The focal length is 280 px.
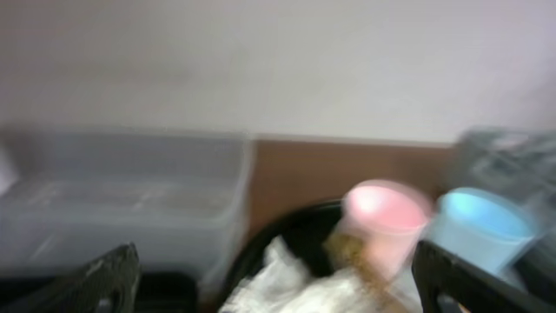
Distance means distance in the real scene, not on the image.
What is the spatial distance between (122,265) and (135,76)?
0.58 m

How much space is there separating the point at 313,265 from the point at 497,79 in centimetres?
58.8

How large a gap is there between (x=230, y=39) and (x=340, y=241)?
434 millimetres

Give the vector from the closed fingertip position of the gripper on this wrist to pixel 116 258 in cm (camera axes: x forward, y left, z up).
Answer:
(-1.3, 4.6, 0.4)

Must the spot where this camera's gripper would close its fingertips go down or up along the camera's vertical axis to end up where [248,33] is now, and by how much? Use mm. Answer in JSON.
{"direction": "up", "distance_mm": 272}

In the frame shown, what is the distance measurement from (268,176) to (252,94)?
8.07 inches

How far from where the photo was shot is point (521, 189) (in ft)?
1.21

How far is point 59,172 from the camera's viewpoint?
1.383 feet

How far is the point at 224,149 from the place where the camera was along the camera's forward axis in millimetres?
397

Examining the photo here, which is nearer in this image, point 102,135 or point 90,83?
point 102,135

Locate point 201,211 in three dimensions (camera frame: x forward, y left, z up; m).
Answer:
(0.375, 0.102, -0.072)

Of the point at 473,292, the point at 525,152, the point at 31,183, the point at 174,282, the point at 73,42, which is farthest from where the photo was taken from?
the point at 73,42

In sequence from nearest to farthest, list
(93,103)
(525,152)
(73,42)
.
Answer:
1. (525,152)
2. (73,42)
3. (93,103)

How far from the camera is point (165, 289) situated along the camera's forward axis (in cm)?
26.2

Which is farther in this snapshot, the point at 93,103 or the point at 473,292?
the point at 93,103

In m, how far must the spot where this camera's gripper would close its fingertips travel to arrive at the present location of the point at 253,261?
0.22

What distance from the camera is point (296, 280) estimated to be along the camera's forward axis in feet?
0.95

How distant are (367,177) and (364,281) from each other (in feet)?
0.89

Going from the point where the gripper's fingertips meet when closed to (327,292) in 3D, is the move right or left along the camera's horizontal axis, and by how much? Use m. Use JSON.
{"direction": "right", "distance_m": 0.043}

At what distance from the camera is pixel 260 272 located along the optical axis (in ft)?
0.96

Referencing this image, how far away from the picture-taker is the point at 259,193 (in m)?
0.43

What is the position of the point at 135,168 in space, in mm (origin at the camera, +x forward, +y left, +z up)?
(423, 214, -16)

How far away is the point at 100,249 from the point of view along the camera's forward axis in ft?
0.82

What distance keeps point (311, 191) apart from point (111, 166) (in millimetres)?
307

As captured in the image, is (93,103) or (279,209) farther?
(93,103)

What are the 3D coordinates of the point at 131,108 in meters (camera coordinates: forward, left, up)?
(0.600, 0.314, 0.105)

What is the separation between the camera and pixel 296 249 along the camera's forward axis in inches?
13.06
